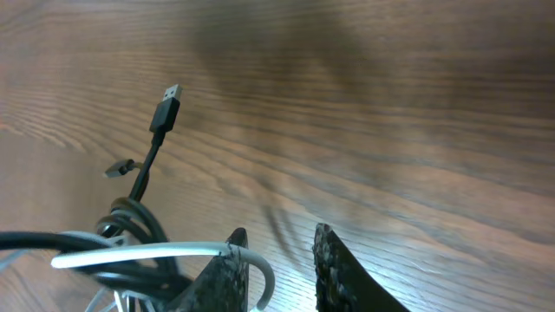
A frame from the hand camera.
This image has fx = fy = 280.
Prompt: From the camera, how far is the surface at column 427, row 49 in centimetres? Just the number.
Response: 18.5

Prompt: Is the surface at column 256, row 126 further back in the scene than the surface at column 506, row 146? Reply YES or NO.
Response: YES

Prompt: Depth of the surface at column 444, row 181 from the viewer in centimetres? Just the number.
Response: 17.6

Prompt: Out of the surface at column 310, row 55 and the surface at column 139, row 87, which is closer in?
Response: surface at column 310, row 55

